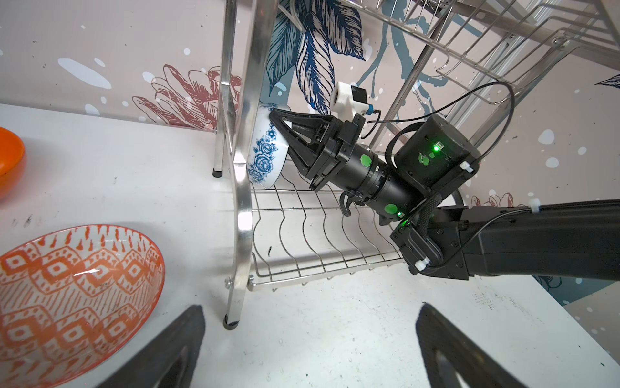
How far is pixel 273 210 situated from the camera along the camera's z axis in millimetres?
370

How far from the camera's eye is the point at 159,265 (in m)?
0.200

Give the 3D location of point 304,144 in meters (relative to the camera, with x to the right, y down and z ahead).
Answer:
(-0.006, -0.049, 0.256)

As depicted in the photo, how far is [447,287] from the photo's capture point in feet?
1.284

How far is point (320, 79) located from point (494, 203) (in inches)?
23.84

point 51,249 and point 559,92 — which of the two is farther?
point 559,92

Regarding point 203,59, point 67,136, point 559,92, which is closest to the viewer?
point 67,136

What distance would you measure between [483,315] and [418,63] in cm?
42.2

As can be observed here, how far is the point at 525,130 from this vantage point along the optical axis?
582mm

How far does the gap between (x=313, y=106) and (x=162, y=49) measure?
0.326 metres

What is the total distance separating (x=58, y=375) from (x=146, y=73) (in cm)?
42.3

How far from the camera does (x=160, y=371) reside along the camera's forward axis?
68mm

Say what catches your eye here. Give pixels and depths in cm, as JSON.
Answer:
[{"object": "dish rack", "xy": [241, 208], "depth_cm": 16.4}, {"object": "blue-floral bowl", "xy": [265, 157], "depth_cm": 27.0}]

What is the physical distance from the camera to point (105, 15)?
338 millimetres

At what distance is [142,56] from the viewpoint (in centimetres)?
38.4

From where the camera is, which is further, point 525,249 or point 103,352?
point 525,249

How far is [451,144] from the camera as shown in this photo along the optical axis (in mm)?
211

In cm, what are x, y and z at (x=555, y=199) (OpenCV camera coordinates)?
(60.3, 2.3, 53.2)
